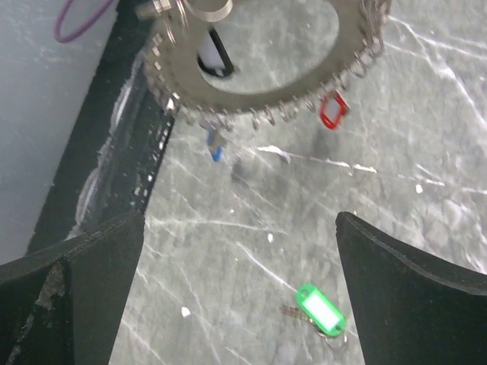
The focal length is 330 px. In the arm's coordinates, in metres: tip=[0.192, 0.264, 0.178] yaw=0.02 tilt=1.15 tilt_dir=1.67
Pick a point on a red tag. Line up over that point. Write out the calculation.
Red tag: at (333, 112)
Going straight down, the gripper lands at: (277, 247)
Offset right in the picture: about 0.061 m
Offset up in the picture: about 0.133 m
Picture right, in the arm's axes = (cos(yaw), sin(yaw)) = (cos(0.02), sin(0.02)) = (1.000, 0.020)
Picture up, in the arm's axes = (-sin(yaw), cos(yaw)) = (-0.020, 1.000)
Move = offset right * picture right + offset up * picture up = 0.061 * (1.000, 0.020) + 0.133 * (-0.020, 1.000) = (0.058, 0.134) m
New position = tip + move = (0.192, 0.264) + (0.058, 0.134) = (0.250, 0.398) m
Distance to move = sqrt(0.058^2 + 0.134^2) = 0.146 m
Lined up before the move (within 0.02 m)? 0.146 >= 0.02, so no
